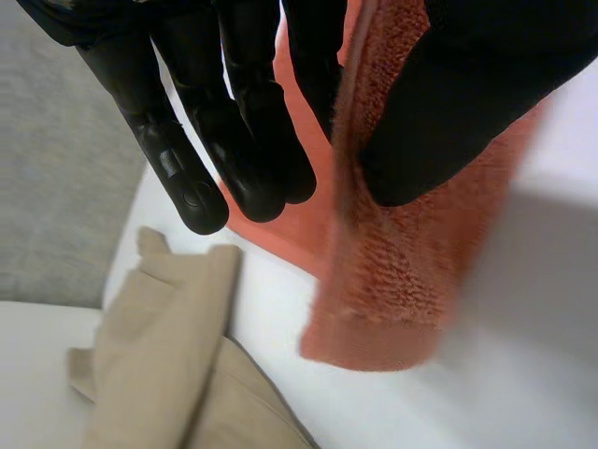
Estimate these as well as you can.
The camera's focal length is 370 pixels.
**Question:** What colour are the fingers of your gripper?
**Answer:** Black

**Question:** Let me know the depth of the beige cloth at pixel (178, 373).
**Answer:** 29.7 centimeters

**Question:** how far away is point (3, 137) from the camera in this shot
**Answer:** 56.1 centimeters

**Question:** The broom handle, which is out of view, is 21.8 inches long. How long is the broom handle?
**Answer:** The broom handle is 21.8 inches long.

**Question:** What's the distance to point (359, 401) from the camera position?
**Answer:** 22.3 centimeters

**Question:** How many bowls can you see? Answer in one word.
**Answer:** Zero

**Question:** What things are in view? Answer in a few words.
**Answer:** Robot hand, fuzzy orange-red cloth, beige fabric, white surface

